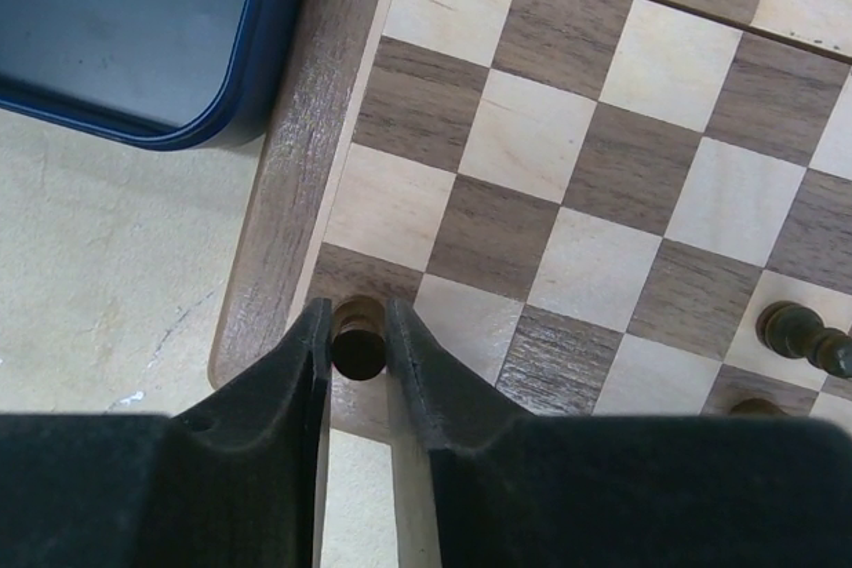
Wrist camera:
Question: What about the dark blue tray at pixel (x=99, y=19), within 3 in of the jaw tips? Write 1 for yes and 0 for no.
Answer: 0

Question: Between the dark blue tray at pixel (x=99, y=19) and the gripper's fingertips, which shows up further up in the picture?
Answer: the dark blue tray at pixel (x=99, y=19)

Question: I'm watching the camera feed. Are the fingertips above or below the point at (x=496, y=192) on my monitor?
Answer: below

